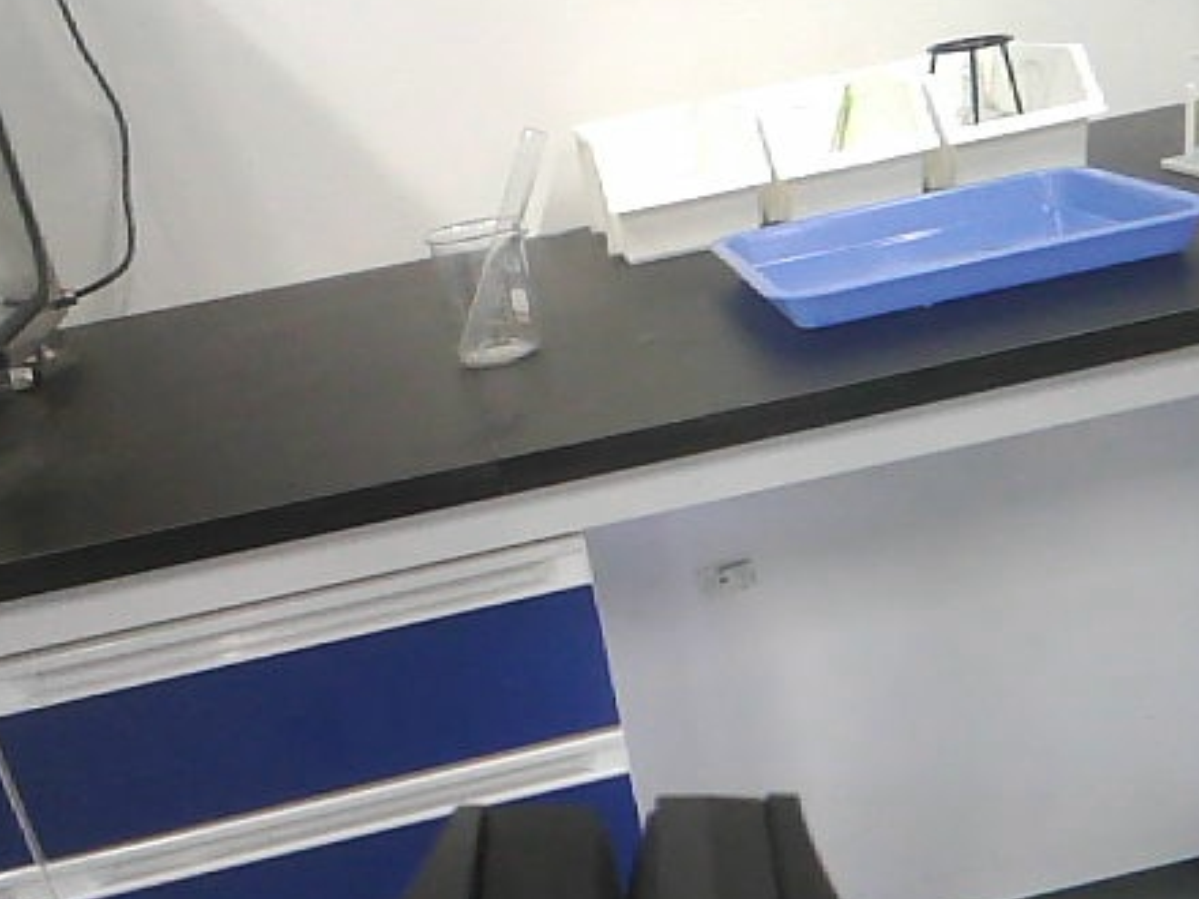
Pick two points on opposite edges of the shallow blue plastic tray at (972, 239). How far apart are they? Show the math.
True span: about 32.6 cm
Endpoints: (752, 285), (1195, 193)
Apparent span = sqrt((1195 - 752)^2 + (285 - 193)^2) = 452 px
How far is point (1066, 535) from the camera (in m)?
1.313
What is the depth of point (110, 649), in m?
0.843
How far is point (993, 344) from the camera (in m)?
0.847
